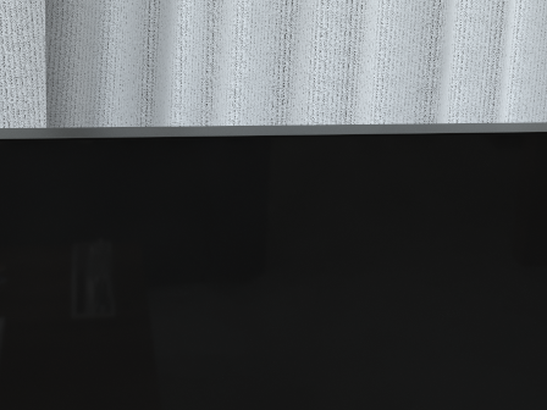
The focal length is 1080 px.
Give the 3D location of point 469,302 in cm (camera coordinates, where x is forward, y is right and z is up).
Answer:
(58, 11, -5)

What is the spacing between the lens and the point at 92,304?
54 cm

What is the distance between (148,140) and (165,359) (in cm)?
12

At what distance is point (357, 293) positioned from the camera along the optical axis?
0.57 m

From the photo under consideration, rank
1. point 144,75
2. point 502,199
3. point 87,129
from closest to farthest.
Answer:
1. point 87,129
2. point 502,199
3. point 144,75

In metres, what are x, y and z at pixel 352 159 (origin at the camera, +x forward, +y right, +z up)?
(0.54, 0.04, 0.02)

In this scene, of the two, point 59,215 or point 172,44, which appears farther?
point 172,44

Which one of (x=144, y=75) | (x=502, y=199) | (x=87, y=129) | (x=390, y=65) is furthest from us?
(x=390, y=65)

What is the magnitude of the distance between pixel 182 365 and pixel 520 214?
19 centimetres

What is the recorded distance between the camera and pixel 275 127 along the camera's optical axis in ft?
1.77

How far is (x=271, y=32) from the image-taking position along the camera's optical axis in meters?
1.85

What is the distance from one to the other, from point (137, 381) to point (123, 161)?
116 mm

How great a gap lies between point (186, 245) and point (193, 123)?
4.52 feet

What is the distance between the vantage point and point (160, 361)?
56 centimetres

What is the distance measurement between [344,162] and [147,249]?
0.11 m

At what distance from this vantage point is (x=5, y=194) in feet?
1.69

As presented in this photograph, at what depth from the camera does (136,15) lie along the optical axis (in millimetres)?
1794

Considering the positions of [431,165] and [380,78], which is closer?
[431,165]

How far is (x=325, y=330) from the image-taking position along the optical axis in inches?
22.5

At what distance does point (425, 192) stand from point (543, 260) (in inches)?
3.2

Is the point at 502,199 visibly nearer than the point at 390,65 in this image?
Yes

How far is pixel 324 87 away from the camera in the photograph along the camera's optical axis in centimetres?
194

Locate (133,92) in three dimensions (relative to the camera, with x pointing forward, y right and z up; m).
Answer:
(1.83, -0.23, 0.19)
